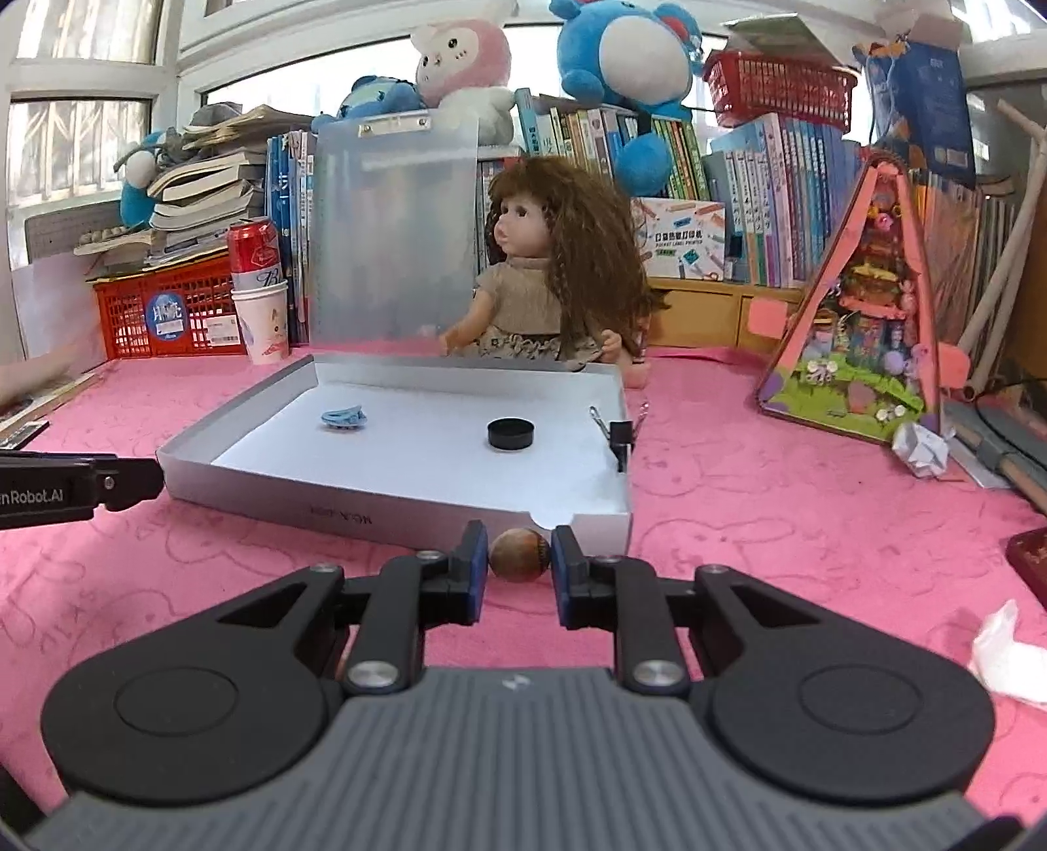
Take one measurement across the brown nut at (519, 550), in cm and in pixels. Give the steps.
True size ≈ 1.6 cm
Endpoints: (519, 527), (519, 582)
Apparent size = 582 - 527 = 55 px
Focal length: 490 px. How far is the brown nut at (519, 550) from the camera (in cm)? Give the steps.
Depth = focal length × true size / apparent size = 490 × 1.6 / 55 = 14.3 cm
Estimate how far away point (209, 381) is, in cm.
50.4
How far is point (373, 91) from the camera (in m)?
0.557
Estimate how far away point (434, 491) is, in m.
0.298
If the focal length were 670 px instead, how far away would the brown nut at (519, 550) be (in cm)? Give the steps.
Depth = focal length × true size / apparent size = 670 × 1.6 / 55 = 19.5 cm
